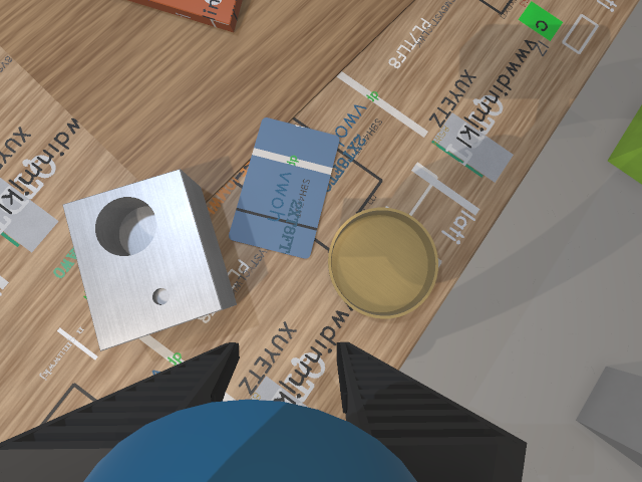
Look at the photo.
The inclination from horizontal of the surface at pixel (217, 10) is 12°.
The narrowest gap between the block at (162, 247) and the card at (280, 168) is 0.8 cm.
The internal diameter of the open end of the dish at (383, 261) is 6.5 cm.
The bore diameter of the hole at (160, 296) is 0.9 cm.
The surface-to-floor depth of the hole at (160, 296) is 0.3 cm.
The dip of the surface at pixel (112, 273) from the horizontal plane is 0°.
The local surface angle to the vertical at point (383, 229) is 90°.
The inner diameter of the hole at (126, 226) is 3.2 cm.
